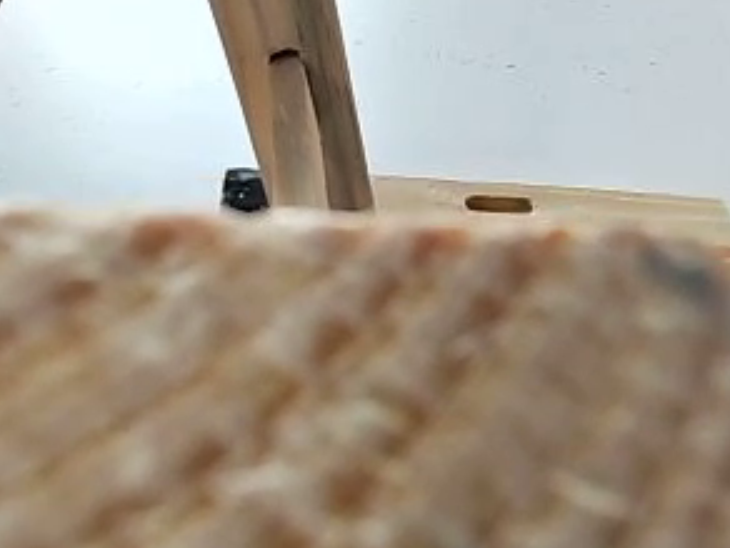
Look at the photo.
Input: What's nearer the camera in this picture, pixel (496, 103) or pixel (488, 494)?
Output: Pixel (488, 494).
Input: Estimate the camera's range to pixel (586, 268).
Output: About 7.1 cm.
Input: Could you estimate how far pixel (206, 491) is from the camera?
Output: About 6.4 cm.
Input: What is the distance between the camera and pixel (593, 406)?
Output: About 6.2 cm.
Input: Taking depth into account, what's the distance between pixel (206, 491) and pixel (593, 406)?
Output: About 3.3 cm.
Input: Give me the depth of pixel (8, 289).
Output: About 7.0 cm.
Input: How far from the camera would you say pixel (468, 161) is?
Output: About 38.5 cm.
